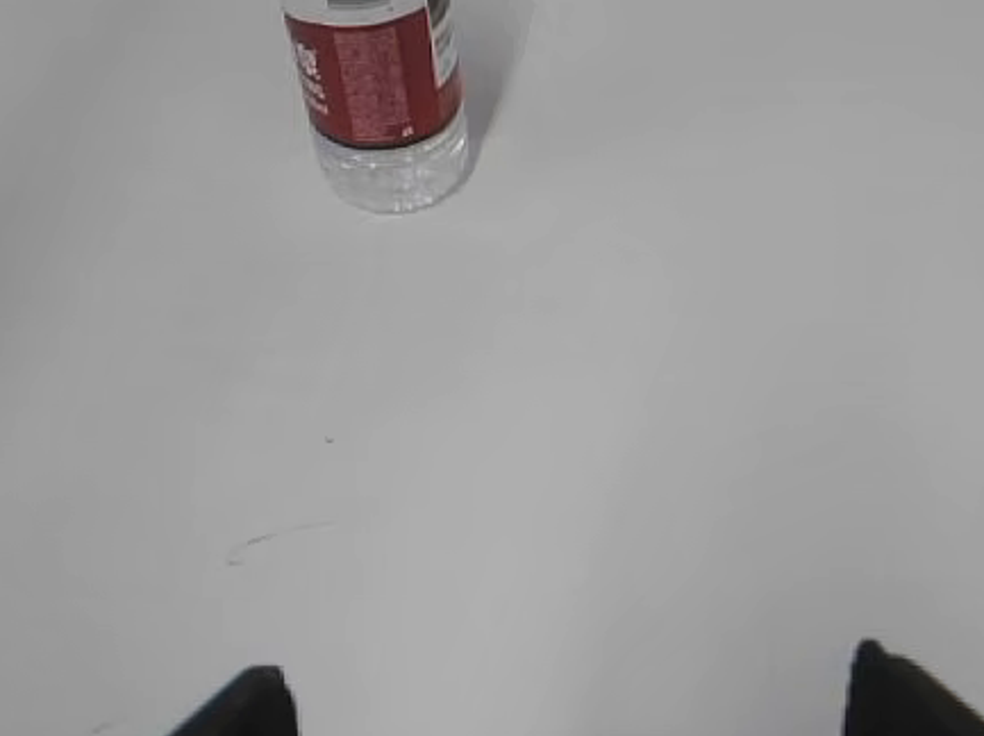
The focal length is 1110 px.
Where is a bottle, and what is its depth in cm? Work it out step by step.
Location: (376, 55)
Edge pixels: (307, 105), (460, 84)
Size in pixels = sqrt((460 - 307)^2 + (105 - 84)^2) = 154 px
True size ≈ 5.9 cm
Depth = focal length * true size / size in pixels = 1110 * 5.9 / 154 = 42.5 cm
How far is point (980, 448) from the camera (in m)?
0.39
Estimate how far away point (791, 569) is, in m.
0.37
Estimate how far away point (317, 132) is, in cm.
43.9
